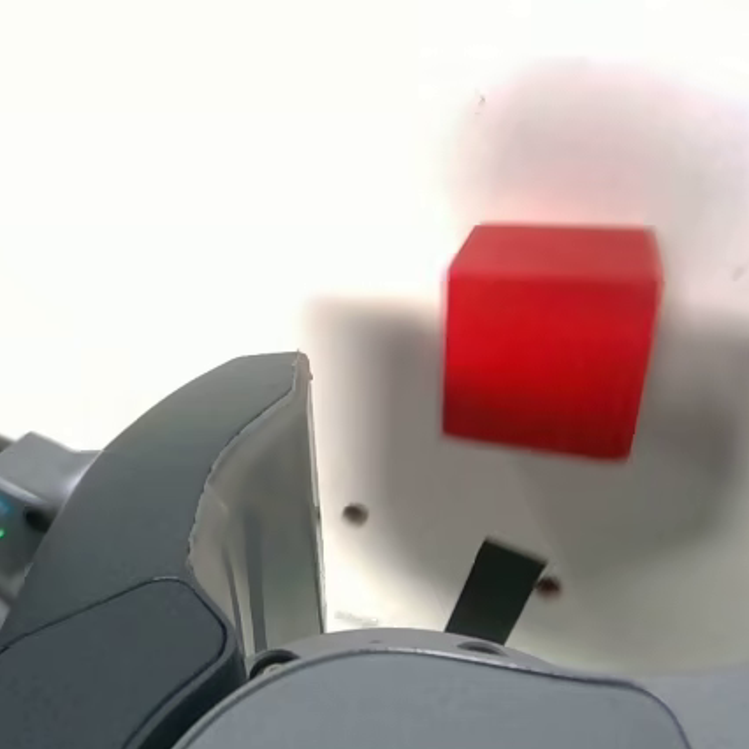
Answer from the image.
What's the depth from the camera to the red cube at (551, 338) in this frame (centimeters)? That's 13.5cm.
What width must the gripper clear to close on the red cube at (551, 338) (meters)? About 0.039m, judging by the image.
